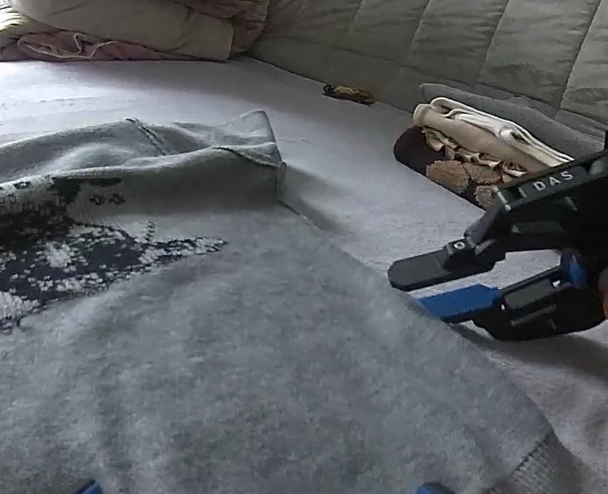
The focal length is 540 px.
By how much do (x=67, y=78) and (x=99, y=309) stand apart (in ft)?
1.92

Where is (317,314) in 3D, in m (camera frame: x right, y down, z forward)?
(0.007, 0.033, 0.265)

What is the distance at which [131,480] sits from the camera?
143 millimetres

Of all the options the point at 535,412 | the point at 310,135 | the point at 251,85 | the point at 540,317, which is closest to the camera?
the point at 535,412

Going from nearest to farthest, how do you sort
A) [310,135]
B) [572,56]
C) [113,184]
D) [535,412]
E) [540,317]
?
[535,412]
[540,317]
[113,184]
[310,135]
[572,56]

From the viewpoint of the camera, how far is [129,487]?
14.1 cm

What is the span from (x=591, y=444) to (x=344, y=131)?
0.50m

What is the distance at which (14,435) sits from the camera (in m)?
0.15

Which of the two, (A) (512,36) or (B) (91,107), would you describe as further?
(A) (512,36)

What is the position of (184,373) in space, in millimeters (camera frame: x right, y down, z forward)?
(-45, 47, 197)

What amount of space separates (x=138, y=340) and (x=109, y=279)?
0.152ft

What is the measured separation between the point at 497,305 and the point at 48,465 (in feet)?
0.69

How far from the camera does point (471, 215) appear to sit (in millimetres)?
485

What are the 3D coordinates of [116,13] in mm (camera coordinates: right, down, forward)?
(-306, -417, 843)

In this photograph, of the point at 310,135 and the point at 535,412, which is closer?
the point at 535,412

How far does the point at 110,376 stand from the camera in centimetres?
18.3

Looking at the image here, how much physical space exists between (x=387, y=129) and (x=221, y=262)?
0.50 metres

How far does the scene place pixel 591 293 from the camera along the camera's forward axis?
0.802 ft

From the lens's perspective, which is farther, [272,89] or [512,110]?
[272,89]

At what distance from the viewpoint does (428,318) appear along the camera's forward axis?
0.899 feet

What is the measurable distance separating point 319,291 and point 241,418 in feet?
0.38

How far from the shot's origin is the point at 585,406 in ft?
0.82

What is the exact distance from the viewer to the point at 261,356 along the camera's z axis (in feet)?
0.73
